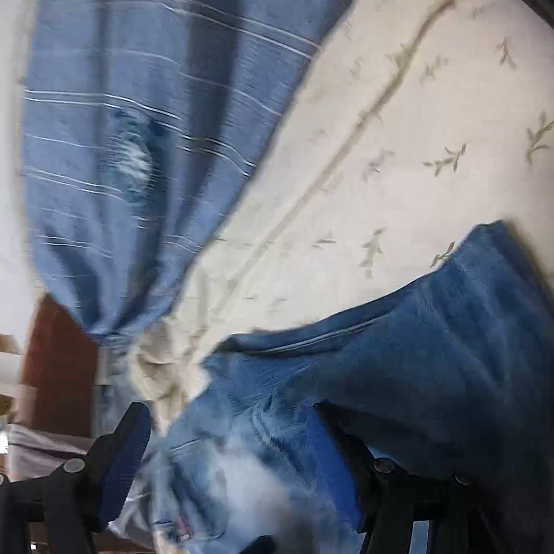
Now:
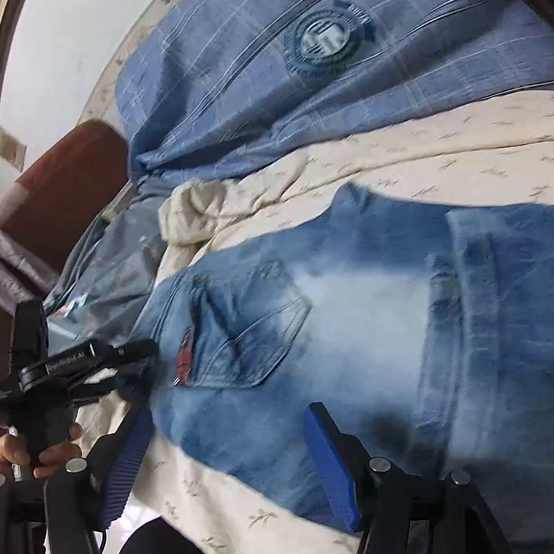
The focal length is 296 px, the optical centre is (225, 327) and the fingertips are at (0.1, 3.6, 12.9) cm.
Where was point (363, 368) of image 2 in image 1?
[266, 512]
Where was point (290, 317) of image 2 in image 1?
[219, 486]
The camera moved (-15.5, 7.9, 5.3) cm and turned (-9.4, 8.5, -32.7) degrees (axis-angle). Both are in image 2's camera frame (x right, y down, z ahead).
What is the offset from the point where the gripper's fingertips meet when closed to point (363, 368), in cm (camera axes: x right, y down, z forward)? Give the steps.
Same point in image 1: (266, 512)
Lens distortion: too large to triangulate
Depth by eye ≈ 15.5 cm
Right of the camera ≈ 7.9 cm
Down from the camera ≈ 2.4 cm
From the fingertips = (right, down, depth) − fingertips = (7.9, 2.4, 15.5) − (0.1, 3.6, 12.9) = (7.8, -1.2, 2.6) cm
Between the fingers? no
